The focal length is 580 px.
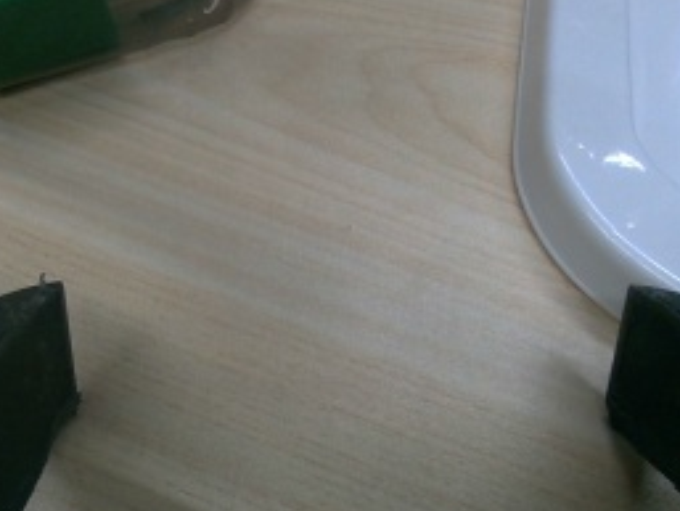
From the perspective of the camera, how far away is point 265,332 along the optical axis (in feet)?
0.33

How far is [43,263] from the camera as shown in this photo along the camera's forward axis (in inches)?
4.12

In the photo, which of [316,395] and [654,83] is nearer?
[316,395]

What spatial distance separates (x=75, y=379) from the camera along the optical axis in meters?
0.09

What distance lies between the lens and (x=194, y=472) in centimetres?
8.9

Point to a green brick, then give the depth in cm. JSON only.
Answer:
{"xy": [19, 9], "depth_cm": 10.9}

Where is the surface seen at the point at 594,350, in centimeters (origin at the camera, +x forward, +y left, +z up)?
(10.5, -4.4, -1.7)

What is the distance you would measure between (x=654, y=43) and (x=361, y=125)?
6.5 centimetres

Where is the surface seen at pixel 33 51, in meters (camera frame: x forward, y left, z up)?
(0.118, 0.066, 0.044)

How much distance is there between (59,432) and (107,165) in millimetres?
55

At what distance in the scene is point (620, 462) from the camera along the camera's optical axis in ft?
0.32

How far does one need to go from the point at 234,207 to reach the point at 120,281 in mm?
26

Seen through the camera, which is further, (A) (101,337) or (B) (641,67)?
(B) (641,67)

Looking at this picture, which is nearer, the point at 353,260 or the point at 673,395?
the point at 673,395

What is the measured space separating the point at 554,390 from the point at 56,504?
84 millimetres

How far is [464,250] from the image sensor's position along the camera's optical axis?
11.3cm

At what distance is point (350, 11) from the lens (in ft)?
0.47

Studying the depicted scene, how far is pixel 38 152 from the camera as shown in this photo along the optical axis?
117mm
